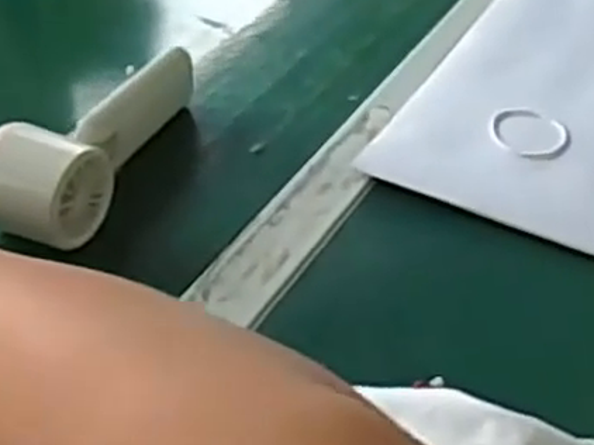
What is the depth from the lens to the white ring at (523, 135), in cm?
56.7
